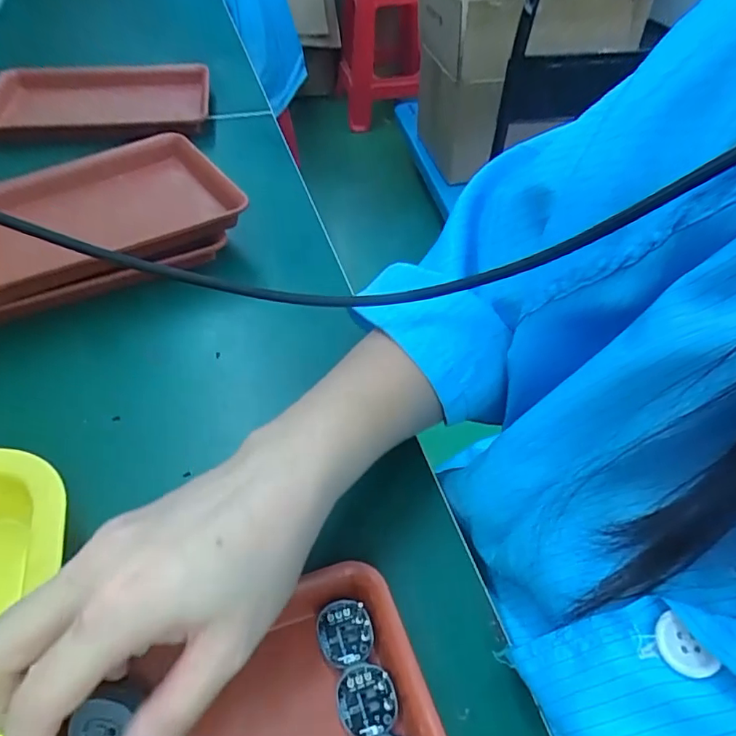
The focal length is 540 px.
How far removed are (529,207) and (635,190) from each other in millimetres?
54

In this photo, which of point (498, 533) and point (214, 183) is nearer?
point (498, 533)

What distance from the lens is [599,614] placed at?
0.186 m

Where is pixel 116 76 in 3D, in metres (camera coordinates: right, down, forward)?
(-0.316, -0.364, 0.697)

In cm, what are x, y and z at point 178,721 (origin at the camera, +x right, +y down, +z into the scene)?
(-6.6, 12.4, 18.4)

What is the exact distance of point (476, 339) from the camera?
0.913ft

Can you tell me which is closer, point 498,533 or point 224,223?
point 498,533

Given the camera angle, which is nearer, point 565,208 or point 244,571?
point 244,571

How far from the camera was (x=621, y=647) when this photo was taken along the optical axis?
0.179m

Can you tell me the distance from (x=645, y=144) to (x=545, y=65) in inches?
44.30

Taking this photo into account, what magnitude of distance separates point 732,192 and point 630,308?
5.7 cm

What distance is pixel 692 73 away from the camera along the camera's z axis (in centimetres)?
20.8

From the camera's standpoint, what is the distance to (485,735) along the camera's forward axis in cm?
22.6

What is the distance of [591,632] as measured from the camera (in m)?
0.187

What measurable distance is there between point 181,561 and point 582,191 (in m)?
0.224

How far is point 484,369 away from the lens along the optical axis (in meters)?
0.284

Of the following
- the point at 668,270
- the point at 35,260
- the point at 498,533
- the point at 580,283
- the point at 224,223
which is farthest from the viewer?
the point at 35,260

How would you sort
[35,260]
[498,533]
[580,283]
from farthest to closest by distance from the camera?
[35,260]
[498,533]
[580,283]

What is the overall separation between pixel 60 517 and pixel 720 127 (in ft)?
1.070

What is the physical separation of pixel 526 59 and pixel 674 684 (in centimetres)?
123.7

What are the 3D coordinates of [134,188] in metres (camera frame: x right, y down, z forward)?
(-0.214, -0.164, 0.505)

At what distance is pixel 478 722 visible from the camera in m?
0.229

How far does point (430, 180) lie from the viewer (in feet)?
7.650
